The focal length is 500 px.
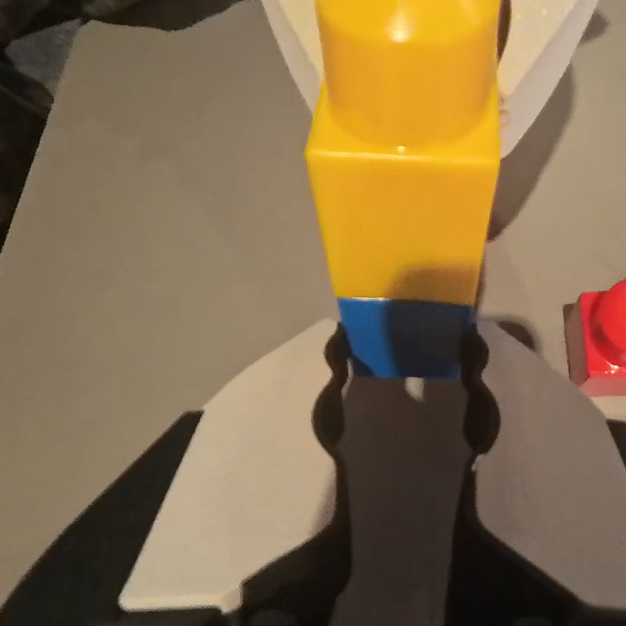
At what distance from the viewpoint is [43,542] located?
247 mm

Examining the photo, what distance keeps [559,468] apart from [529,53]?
0.294ft

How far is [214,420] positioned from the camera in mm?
94

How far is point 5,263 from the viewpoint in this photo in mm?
314

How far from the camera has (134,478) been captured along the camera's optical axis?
8.4 centimetres

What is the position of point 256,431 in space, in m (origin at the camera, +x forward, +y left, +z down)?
(0.090, 0.009, 0.021)

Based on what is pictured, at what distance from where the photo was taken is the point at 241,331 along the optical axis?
0.823 ft

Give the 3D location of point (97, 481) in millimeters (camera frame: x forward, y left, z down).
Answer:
(249, 97, 80)

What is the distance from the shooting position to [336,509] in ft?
0.238

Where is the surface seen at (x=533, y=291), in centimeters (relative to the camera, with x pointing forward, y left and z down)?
(20.8, -9.9, -1.0)

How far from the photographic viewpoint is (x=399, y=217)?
8.8 centimetres

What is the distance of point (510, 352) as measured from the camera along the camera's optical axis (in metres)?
0.105

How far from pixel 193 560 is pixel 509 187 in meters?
0.216

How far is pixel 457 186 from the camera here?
0.263 ft
